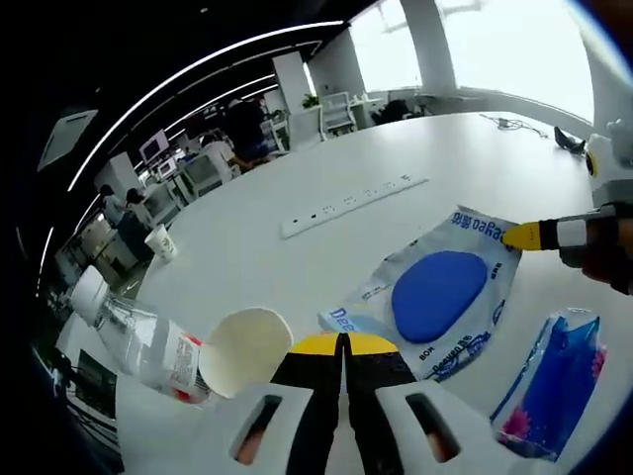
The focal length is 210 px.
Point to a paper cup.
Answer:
(248,348)

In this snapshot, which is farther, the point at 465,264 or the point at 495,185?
the point at 495,185

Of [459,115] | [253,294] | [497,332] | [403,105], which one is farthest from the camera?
[403,105]

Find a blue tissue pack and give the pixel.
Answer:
(554, 382)

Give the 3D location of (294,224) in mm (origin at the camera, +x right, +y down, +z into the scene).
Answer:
(-73, -34, 365)

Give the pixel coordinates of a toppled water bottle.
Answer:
(137, 341)

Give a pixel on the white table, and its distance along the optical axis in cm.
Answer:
[435,159], 43.3 cm

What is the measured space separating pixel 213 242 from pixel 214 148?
2046 millimetres

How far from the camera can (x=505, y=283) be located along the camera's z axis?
6.04 inches

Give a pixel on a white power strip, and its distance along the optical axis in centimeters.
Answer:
(351, 206), 36.0 centimeters

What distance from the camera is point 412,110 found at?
2065mm

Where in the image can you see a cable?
(509, 122)

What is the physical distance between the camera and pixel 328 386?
0.216ft

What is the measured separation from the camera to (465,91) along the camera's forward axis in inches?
60.76

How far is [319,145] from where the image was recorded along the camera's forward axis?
2.559 ft

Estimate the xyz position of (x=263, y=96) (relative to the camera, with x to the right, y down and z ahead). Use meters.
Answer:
(-1.703, -3.482, 3.849)

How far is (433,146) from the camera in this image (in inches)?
19.96

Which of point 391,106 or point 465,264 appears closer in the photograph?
point 465,264

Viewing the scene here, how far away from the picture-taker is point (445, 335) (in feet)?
0.49

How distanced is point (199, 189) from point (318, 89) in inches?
160.35

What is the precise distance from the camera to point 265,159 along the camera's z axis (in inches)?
86.50

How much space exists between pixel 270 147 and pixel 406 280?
8.393 ft

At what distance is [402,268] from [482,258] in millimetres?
92
